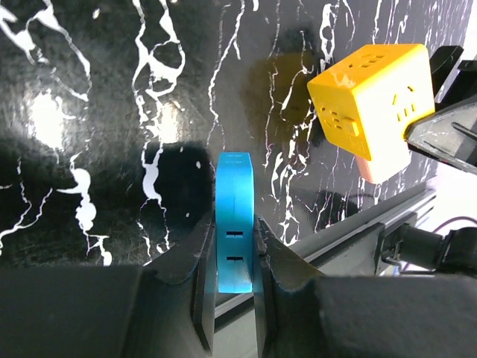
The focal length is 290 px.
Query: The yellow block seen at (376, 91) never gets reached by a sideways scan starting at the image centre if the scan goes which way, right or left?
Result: left
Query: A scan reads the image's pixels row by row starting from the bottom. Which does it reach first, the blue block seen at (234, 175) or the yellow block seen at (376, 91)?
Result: the blue block
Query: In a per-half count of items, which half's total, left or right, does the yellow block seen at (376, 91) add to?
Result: right
